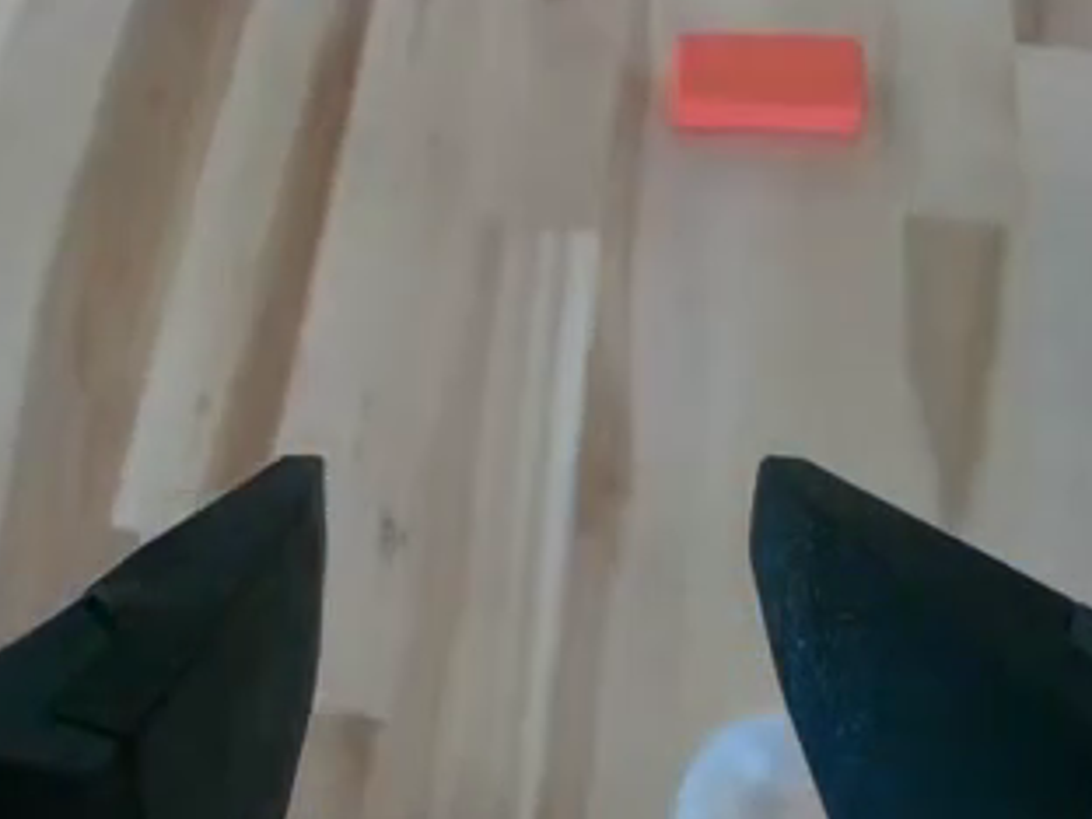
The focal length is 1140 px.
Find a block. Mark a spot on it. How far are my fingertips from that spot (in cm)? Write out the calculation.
Where the fingertips would meet: pixel (559, 516), depth ≈ 11.0 cm
Block: pixel (764, 82), depth ≈ 36.5 cm
Forward = object depth − fingertip depth = 36.5 − 11.0 = 25.5 cm
Right of the fingertips ≈ 9.0 cm
Down from the fingertips ≈ -9.5 cm
Straight-line distance = √(forward² + right² + down²) = √(25.5² + 9.0² + (-9.5)²) = 28.7 cm
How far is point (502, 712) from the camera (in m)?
0.303
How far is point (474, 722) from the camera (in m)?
0.303
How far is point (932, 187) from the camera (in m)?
0.363
